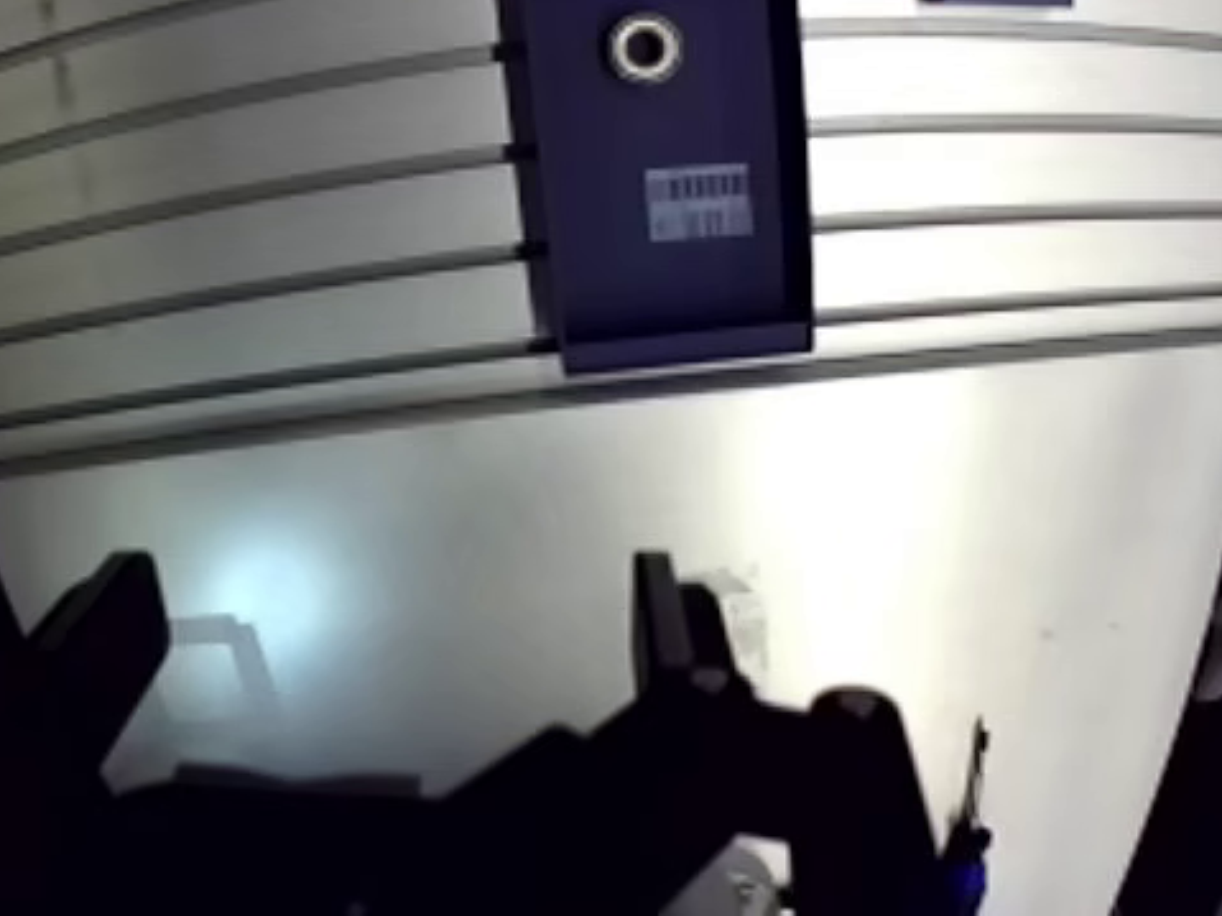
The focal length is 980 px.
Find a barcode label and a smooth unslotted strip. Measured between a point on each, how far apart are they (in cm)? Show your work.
Barcode label: at (697, 195), depth ≈ 46.0 cm
Smooth unslotted strip: at (424, 116), depth ≈ 44.7 cm
Difference in the image plane ≈ 13.7 cm
Depth difference = 46.0 − 44.7 = 1.3 cm
Straight-line distance = √(difference in the image plane² + depth difference²) = √(13.7² + 1.3²) = 13.8 cm
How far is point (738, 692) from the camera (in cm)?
12.1
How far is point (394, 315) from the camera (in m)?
0.49
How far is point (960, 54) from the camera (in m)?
0.44
